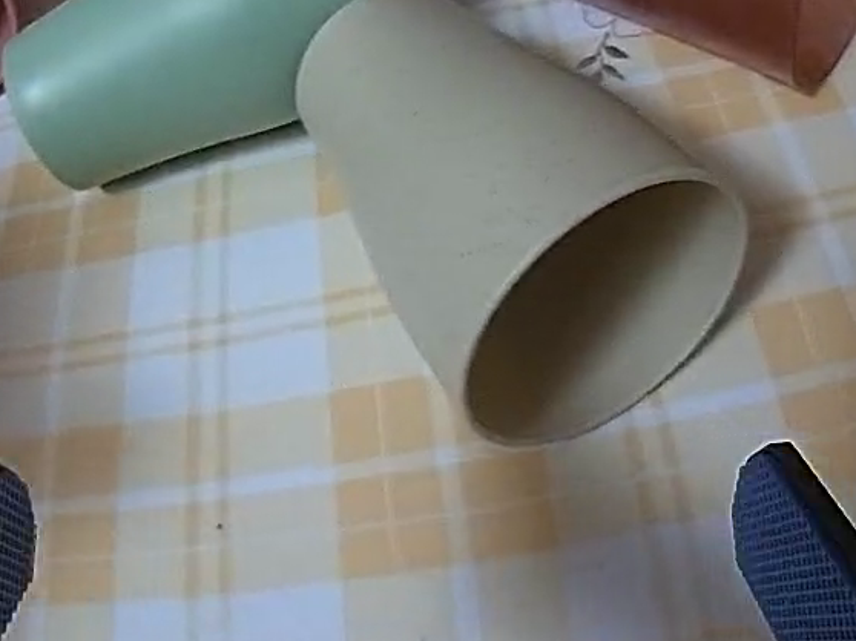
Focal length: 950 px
- If the camera image were flipped horizontally, on which side of the green cup near <172, 57> would the beige cup near <479, 189> appear, left or right?
= left
- Passing an item from the spot of the green cup near <172, 57> to the spot of the beige cup near <479, 189>, which image direction does it move: right or left?
= right
- If each object's y is its pixel distance from the top edge of the image, which is farther from zero, the beige cup near <479, 189> or the green cup near <172, 57>?
= the beige cup
